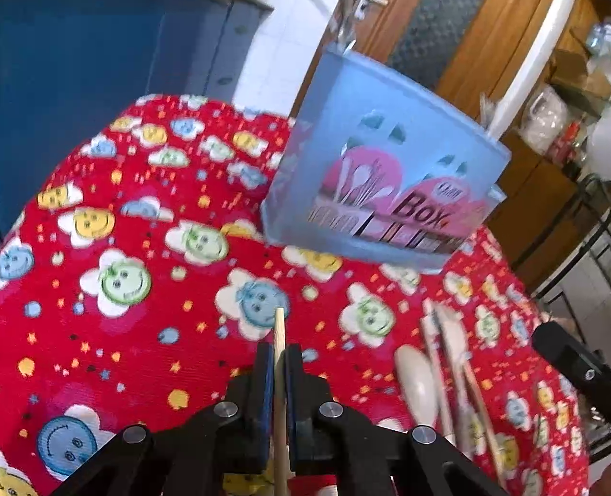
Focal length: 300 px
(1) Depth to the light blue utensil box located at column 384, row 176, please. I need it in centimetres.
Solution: 17.8cm
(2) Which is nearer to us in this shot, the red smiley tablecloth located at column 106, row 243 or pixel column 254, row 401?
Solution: Pixel column 254, row 401
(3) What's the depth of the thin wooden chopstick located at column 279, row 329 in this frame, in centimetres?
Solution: 12.4cm
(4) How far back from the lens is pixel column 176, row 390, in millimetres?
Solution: 107mm
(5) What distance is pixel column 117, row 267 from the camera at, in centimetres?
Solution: 13.4cm
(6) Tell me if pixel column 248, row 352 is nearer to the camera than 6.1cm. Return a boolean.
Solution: False
